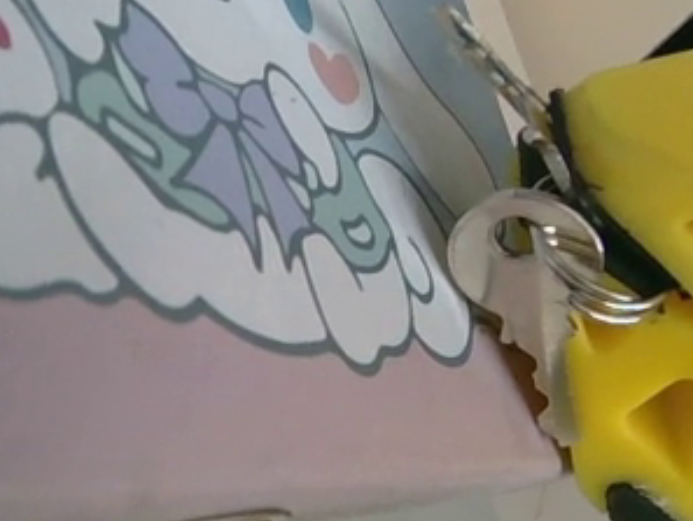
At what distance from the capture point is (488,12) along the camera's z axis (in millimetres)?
599

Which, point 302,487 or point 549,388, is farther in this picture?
point 549,388

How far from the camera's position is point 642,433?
101mm

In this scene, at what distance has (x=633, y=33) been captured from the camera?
2.151 feet

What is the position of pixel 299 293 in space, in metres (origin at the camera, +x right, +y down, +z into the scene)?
(-0.003, 0.002, 0.066)

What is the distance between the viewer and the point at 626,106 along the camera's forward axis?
9.3 centimetres

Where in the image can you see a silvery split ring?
(610, 304)

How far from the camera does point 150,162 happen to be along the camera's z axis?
0.180 feet

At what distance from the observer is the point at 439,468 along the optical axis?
0.251 feet

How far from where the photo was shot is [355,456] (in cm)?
6.5

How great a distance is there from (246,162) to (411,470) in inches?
1.06

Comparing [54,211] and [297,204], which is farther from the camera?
[297,204]

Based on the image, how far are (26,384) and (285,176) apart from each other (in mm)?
34

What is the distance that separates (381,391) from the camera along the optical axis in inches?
2.84

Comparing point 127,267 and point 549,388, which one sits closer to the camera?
point 127,267

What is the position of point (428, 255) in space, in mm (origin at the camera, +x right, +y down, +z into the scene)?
(7, 0, 91)

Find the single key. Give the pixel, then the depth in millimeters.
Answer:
(519, 330), 97 millimeters

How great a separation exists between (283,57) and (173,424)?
0.129 ft

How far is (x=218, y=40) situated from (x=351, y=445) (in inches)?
1.23
